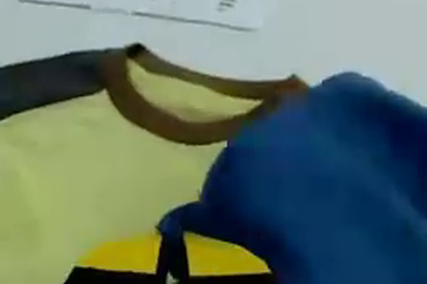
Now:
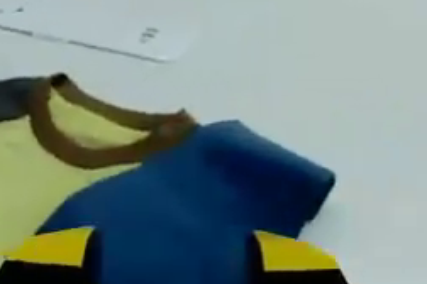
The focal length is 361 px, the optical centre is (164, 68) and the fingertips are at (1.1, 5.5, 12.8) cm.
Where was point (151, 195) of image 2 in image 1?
[302, 153]
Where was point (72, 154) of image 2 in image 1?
[170, 129]
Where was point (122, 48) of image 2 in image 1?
[199, 17]
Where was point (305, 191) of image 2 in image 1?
out of view
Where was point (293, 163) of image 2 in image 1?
out of view
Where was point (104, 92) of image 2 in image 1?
[190, 61]
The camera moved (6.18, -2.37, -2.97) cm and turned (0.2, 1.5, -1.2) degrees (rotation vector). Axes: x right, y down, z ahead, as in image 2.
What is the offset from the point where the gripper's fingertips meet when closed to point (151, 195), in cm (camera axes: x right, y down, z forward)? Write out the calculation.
In image 1: (302, 153)
Lens distortion: large, but it mostly cancels out here
With the camera's turn undone = (302, 153) rotated by (-0.2, -1.5, 1.2) degrees = (290, 156)
Shift in x = 290 - 151 = 139 px
Pixels from centre = 290 - 164 = 126 px
Depth = (focal length * move right - pixels from centre * move ahead) / shift = (361 * 6.18 - 126 * (-2.97)) / 139 = (2230.98 - (-374.22)) / 139 = 2605.2 / 139 = 18.7 cm
Right of the camera: about -0.7 cm
Down from the camera: about 6.9 cm
Offset = (right, down, depth) - fingertips = (-0.7, 6.9, 18.7) - (1.1, 5.5, 12.8) = (-1.8, 1.4, 5.9) cm
Would the fingertips close on that exact spot? no
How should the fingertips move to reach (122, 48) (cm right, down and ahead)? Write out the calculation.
In image 1: (199, 17)
Lens distortion: small
With the camera's turn undone = (199, 17) rotated by (-0.2, -1.5, 1.2) degrees = (191, 19)
Shift in x = 191 - 122 = 69 px
Pixels from centre = 191 - 164 = 27 px
Depth = (focal length * move right - pixels from centre * move ahead) / shift = (361 * 6.18 - 27 * (-2.97)) / 69 = (2230.98 - (-80.19)) / 69 = 2311.17 / 69 = 33.5 cm
Right of the camera = (x - centre x) * depth / focal length = (122 - 164) * 33.5 / 361 = -3.9 cm
Down from the camera = (y - centre y) * depth / focal length = (48 - 68) * 33.5 / 361 = -1.9 cm
Offset = (right, down, depth) - fingertips = (-3.9, -1.9, 33.5) - (1.1, 5.5, 12.8) = (-5.0, -7.4, 20.7) cm
Would the fingertips close on that exact spot? no
